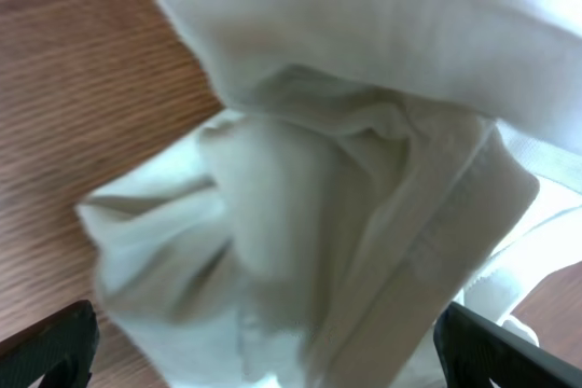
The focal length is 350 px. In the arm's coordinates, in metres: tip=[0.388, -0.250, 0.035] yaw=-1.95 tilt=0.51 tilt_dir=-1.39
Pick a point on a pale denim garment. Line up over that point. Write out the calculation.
Pale denim garment: at (298, 235)
Going straight down, the gripper lands at: (226, 273)
Offset right in the picture ≈ 0.025 m
Offset up in the picture ≈ 0.013 m
Picture right, in the arm's axes = (cos(yaw), sin(yaw)) = (cos(-1.95), sin(-1.95)) = (-0.370, -0.929)
Picture up, in the arm's axes = (-sin(yaw), cos(yaw)) = (0.929, -0.370)
Move = offset right × picture right + offset up × picture up = 0.025 × (-0.370, -0.929) + 0.013 × (0.929, -0.370) = (0.003, -0.028) m
Target = tip + move = (0.388, -0.250) + (0.003, -0.028) = (0.391, -0.278) m
Length of the move = √(0.003² + (-0.028)²) = 0.028 m
Lined up to begin with (within 0.02 m)? 0.028 ≥ 0.02, so no
